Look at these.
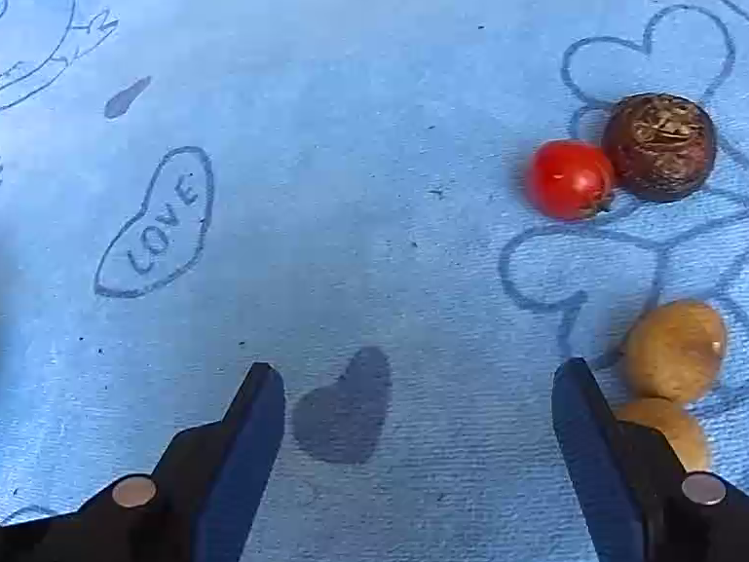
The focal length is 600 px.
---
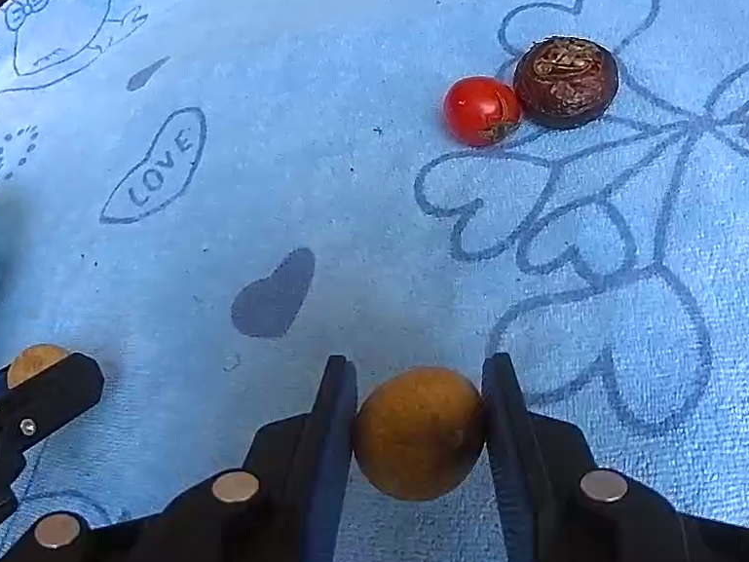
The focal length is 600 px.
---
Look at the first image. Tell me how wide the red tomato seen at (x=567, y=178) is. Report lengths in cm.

2.9 cm

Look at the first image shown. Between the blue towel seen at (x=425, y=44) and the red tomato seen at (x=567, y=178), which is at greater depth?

the blue towel

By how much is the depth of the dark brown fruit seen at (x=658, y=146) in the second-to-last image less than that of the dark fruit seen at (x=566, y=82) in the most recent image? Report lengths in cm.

2.7 cm

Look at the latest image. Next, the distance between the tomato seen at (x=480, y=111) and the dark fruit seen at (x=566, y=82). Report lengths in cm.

3.2 cm

